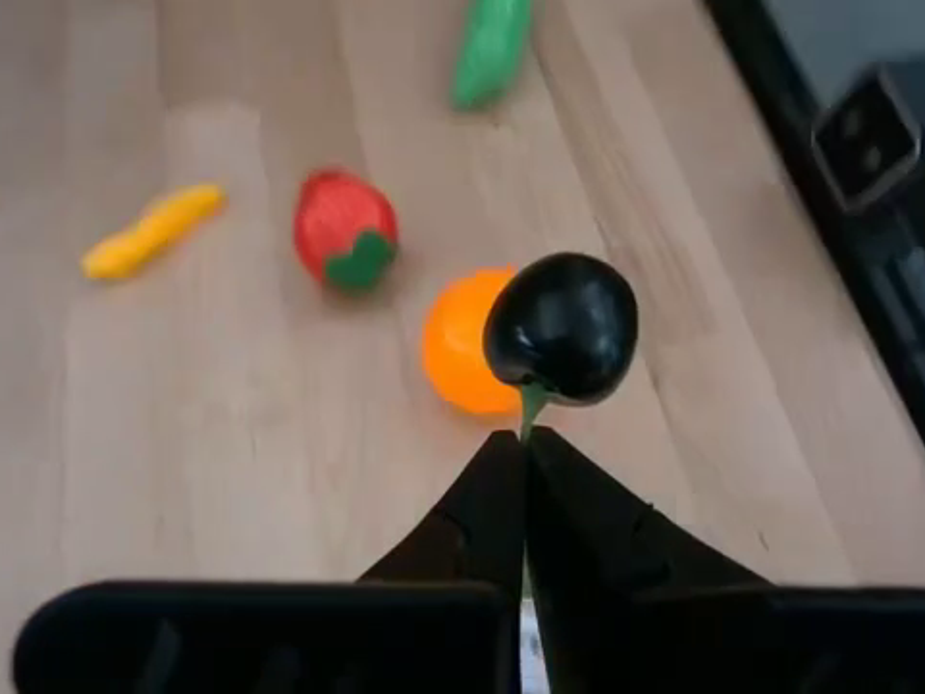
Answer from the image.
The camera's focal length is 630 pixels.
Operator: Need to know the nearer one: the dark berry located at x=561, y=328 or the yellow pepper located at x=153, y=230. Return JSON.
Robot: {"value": "dark berry"}
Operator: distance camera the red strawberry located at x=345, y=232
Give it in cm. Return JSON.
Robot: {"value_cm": 23}
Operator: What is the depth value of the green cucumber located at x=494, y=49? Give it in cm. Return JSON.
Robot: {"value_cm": 28}
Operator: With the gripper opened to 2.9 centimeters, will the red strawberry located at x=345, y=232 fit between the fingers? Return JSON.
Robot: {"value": false}
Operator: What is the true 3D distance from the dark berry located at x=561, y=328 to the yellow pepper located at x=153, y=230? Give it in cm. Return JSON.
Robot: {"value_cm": 23}
